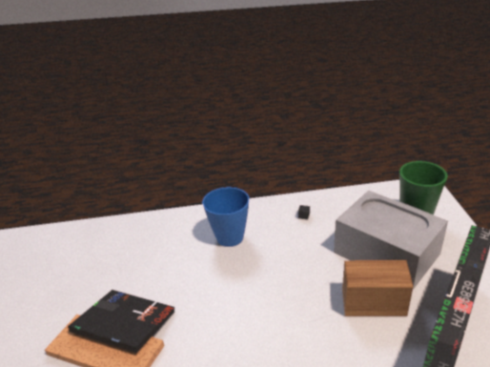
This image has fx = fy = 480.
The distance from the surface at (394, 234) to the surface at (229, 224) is 9 in.
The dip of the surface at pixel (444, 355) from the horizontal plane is 90°.
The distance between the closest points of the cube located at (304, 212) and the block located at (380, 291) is 6 in.
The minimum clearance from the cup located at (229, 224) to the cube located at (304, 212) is 3 in.
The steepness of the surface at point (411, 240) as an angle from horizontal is 0°.
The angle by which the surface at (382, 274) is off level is 0°.
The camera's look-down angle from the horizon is 34°.
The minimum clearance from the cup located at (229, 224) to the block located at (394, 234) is 5 in.
